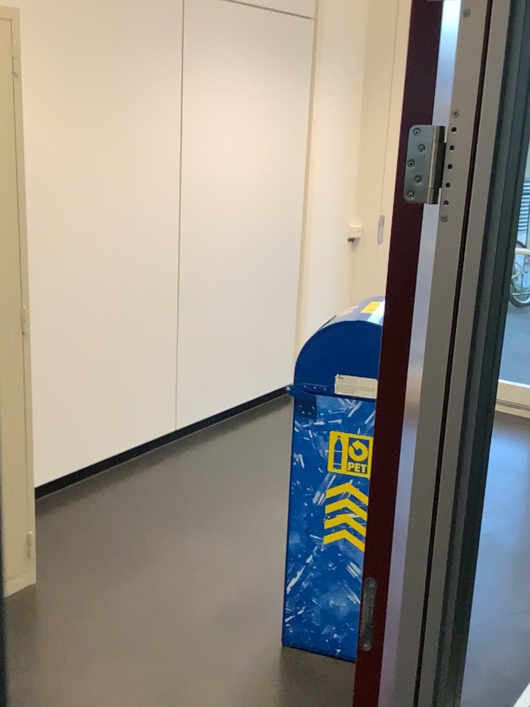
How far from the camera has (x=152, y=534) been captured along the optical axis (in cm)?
342

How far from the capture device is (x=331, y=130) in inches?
196

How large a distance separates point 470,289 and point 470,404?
7.3 inches

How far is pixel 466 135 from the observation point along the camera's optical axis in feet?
4.30

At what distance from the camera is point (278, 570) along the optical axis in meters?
3.16

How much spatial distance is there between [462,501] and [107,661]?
1584 millimetres

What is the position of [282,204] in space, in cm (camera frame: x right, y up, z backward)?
(10, 83, -485)

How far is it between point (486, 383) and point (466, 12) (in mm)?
571

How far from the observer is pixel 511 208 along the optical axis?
4.37 feet

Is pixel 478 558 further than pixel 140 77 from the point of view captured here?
No

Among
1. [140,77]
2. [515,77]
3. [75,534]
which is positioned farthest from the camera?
[140,77]

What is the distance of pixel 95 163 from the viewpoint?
356 cm

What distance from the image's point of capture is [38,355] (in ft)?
10.6

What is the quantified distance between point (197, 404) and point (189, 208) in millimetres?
1040

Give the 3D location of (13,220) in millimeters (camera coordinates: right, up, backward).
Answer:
(-766, 405, -2631)

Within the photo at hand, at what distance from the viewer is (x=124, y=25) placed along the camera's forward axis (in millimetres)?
3571

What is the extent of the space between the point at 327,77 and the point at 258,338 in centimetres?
152

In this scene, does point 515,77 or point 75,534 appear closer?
point 515,77

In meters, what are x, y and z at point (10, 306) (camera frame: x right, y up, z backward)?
(-0.77, 0.14, -2.62)

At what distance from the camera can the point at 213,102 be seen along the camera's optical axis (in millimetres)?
4158

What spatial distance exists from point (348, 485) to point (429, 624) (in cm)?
103

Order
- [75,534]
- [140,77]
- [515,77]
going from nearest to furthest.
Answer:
1. [515,77]
2. [75,534]
3. [140,77]
